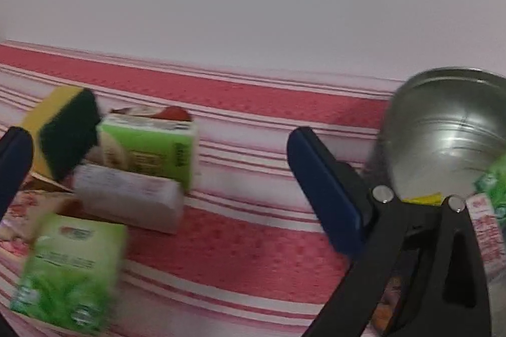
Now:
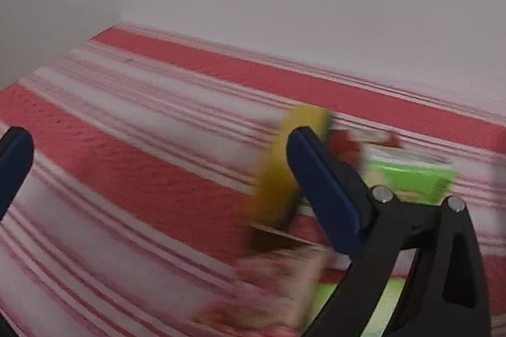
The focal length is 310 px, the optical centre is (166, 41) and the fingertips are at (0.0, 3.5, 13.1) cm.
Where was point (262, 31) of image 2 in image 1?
[112, 33]
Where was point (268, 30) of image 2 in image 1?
[117, 32]
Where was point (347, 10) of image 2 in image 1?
[180, 5]
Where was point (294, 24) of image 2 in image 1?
[137, 24]
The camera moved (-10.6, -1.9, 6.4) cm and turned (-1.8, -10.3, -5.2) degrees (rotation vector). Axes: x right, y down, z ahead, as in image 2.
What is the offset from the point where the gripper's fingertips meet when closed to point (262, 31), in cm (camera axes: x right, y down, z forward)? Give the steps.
In image 1: (112, 33)
Lens distortion: small
With the camera's turn undone = (112, 33) rotated by (1.8, 10.3, 5.2) degrees = (170, 21)
Parallax in x = 170 - 262 = -92 px
Pixels from centre = 170 - 166 = 4 px
Depth = (focal length * move right - pixels from centre * move ahead) / parallax = (310 * (-10.6) - 4 * 6.4) / (-92) = (-3286 - 25.6) / (-92) = -3311.6 / (-92) = 36.0 cm
Right of the camera ~ 11.6 cm
Down from the camera ~ -1.2 cm
Offset = (right, down, depth) - fingertips = (11.6, -1.2, 36.0) - (0.0, 3.5, 13.1) = (11.6, -4.7, 22.9) cm
Would closing now pinch that exact spot? no
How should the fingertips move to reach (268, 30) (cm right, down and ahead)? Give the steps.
In image 1: (117, 32)
Lens distortion: small
With the camera's turn undone = (117, 32) rotated by (1.8, 10.3, 5.2) degrees = (174, 21)
Parallax in x = 174 - 268 = -94 px
Pixels from centre = 174 - 166 = 8 px
Depth = (focal length * move right - pixels from centre * move ahead) / parallax = (310 * (-10.6) - 8 * 6.4) / (-94) = (-3286 - 51.2) / (-94) = -3337.2 / (-94) = 35.5 cm
Right of the camera ~ 12.2 cm
Down from the camera ~ -1.3 cm
Offset = (right, down, depth) - fingertips = (12.2, -1.3, 35.5) - (0.0, 3.5, 13.1) = (12.2, -4.8, 22.4) cm
Would closing now pinch that exact spot? no
